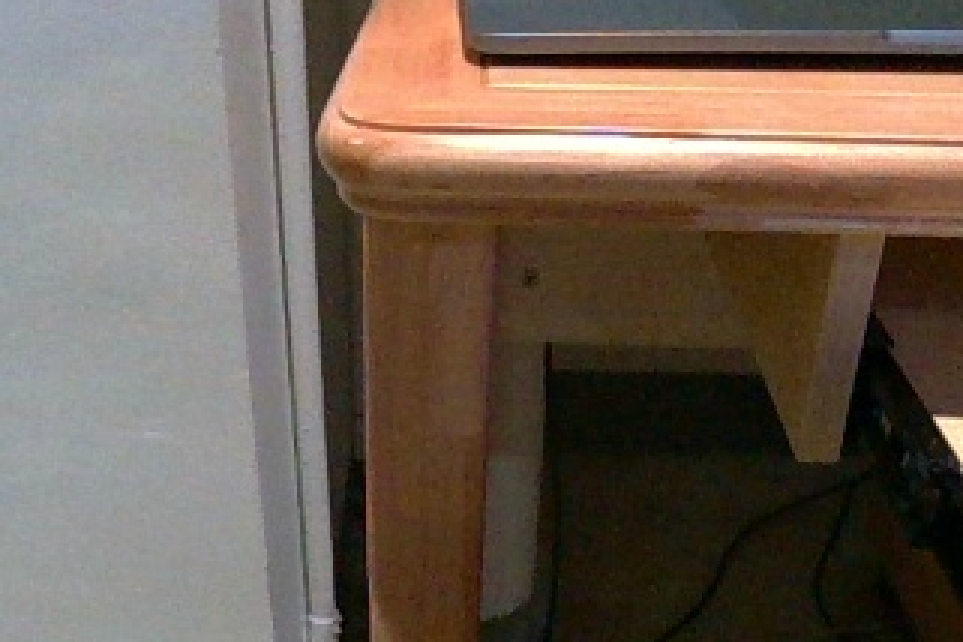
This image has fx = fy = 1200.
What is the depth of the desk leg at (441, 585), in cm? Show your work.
Real span ≈ 3.8 cm
Edges: (370, 585), (481, 585)
Apparent span = 481 - 370 = 111 px
Depth = focal length · real span / apparent span = 1200 · 3.8 / 111 = 41.1 cm
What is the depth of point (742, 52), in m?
0.36
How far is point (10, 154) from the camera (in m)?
0.63
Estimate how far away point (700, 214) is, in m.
0.31
